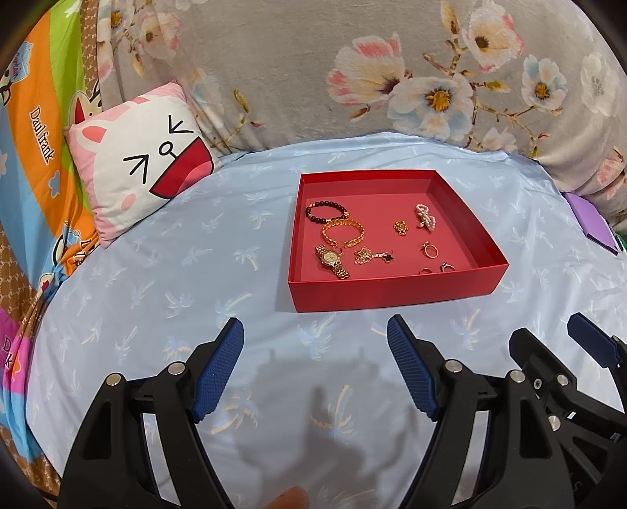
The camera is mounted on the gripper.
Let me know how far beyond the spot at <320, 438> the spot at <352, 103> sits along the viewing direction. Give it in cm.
Depth difference is 32.5 centimetres.
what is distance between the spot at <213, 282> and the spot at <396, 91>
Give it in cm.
They're about 53.3 centimetres apart.
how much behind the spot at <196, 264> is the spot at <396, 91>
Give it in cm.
The gap is 11.0 centimetres.
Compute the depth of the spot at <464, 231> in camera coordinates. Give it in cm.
29.8 centimetres from the camera.
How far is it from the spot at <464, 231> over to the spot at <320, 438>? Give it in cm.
That's roughly 31.4 centimetres.
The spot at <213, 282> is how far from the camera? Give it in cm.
Somewhere near 29.2 centimetres.
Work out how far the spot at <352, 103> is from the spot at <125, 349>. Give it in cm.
My estimate is 62.9 centimetres.
